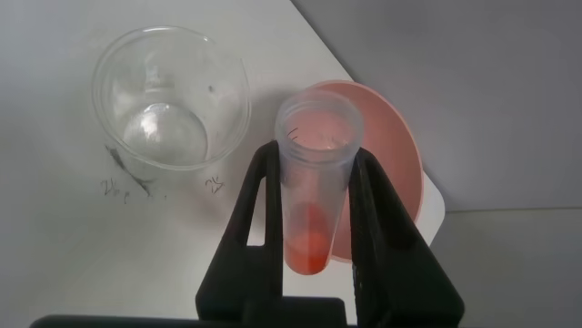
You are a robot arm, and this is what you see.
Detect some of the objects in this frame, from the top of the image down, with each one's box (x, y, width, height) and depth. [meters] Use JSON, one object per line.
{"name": "clear plastic cup", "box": [92, 26, 159, 144], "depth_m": 0.254}
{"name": "pink bowl", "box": [311, 80, 112, 181], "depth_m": 0.287}

